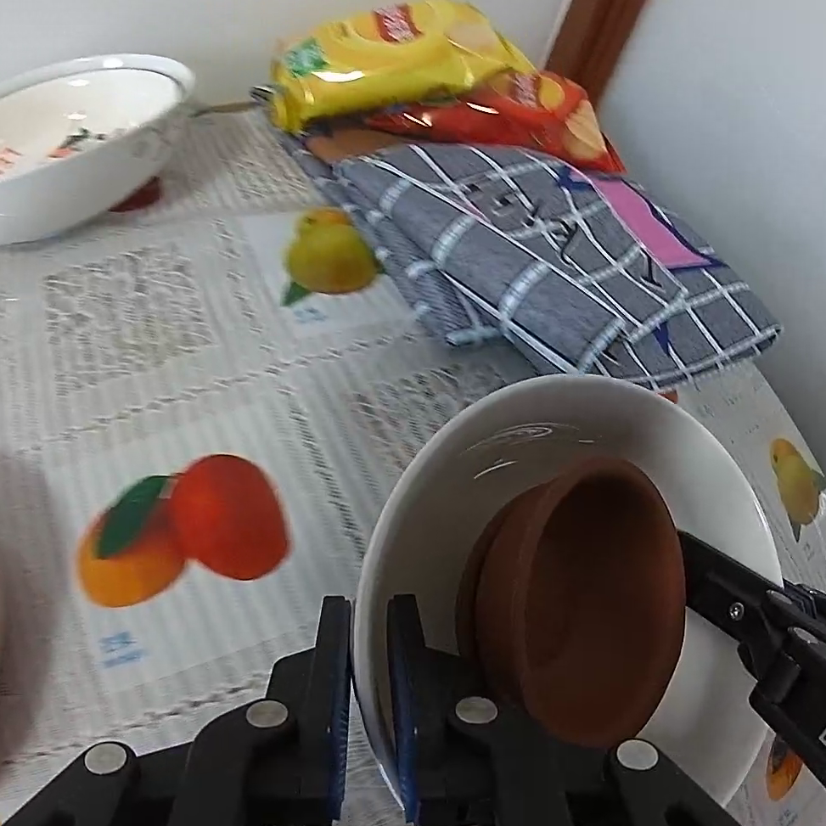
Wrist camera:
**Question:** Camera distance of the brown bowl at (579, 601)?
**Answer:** 0.123 m

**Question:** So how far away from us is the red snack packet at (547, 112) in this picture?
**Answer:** 0.311 m

